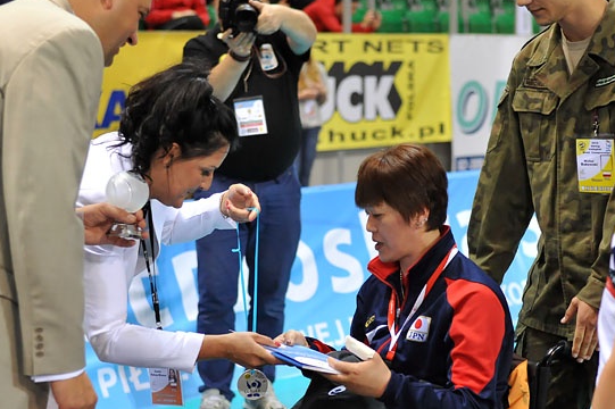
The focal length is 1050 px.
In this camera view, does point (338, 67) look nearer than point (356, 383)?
No

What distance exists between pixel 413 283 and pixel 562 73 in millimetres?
689

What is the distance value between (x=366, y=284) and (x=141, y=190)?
2.20 feet

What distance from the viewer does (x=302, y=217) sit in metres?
5.50

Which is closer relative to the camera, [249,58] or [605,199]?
[605,199]

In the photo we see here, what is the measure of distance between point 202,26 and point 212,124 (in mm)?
5518

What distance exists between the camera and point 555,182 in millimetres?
2713

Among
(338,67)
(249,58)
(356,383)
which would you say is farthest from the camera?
(338,67)

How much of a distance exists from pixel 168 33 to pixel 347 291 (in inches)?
108

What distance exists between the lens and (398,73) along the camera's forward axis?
30.1ft

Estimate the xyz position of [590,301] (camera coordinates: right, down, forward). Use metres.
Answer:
(0.66, 0.23, 2.42)

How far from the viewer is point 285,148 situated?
4476 millimetres

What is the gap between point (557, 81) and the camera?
2688 millimetres

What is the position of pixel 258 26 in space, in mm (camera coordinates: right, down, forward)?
(-195, -716, 4285)

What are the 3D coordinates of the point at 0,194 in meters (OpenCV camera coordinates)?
(-0.54, -0.02, 1.89)

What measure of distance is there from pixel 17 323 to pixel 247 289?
2647mm

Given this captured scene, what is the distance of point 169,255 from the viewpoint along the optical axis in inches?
196

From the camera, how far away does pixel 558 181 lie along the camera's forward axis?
8.86 feet

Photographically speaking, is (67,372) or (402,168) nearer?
(67,372)

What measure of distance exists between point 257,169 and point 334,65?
4.40 metres

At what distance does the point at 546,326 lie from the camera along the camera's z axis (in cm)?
276

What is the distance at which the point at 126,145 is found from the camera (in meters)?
2.44

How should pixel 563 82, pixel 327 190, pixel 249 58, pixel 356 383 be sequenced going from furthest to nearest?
pixel 327 190 → pixel 249 58 → pixel 563 82 → pixel 356 383
